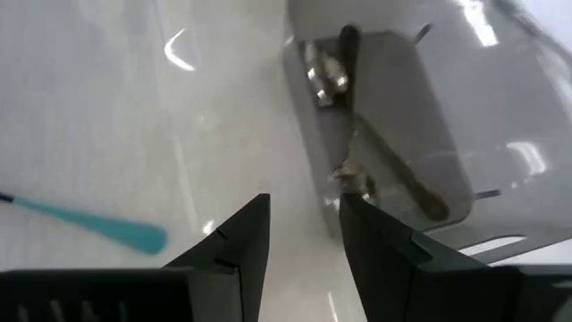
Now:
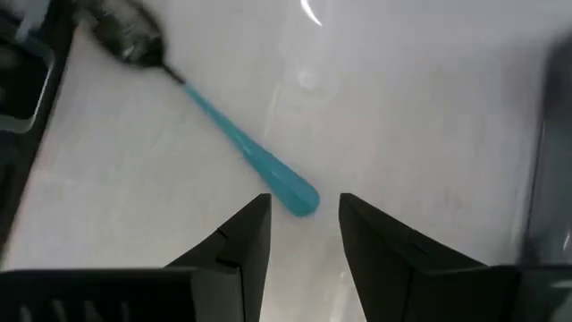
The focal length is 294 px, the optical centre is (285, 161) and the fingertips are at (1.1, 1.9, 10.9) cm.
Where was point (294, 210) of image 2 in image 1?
[148, 252]
